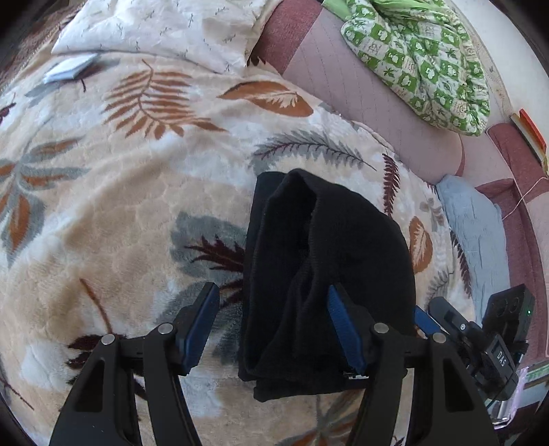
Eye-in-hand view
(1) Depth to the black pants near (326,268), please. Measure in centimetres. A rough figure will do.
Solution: 12 centimetres
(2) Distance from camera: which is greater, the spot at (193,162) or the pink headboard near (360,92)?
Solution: The pink headboard near (360,92)
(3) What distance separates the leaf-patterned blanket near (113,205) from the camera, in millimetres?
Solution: 125 millimetres
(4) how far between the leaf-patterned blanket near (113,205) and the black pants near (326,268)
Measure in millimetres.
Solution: 158 millimetres
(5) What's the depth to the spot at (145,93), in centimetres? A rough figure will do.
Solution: 18 centimetres
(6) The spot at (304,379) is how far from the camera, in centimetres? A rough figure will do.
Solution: 11 centimetres
